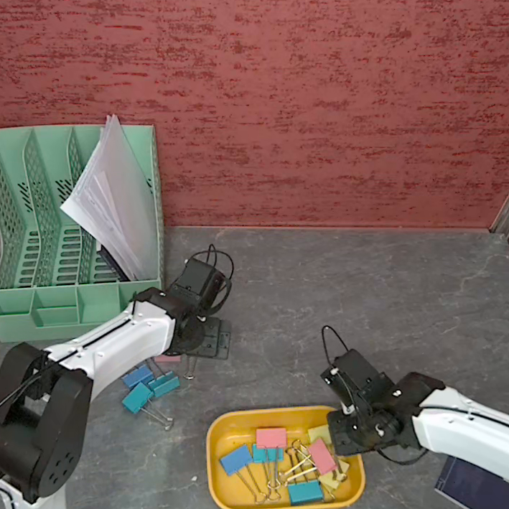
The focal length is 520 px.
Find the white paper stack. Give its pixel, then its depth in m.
(115, 192), 0.950 m
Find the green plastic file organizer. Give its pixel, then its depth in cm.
(51, 268), 113.4 cm
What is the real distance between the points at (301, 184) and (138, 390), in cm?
57.4
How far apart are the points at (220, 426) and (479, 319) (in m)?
0.60
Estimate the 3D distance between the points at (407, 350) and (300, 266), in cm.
29.2
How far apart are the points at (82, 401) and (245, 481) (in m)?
0.46
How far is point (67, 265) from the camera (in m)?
1.17
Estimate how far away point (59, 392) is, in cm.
49.1
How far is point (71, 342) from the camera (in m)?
0.56
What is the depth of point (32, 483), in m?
0.49
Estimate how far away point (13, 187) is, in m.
1.13
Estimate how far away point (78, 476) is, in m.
0.87
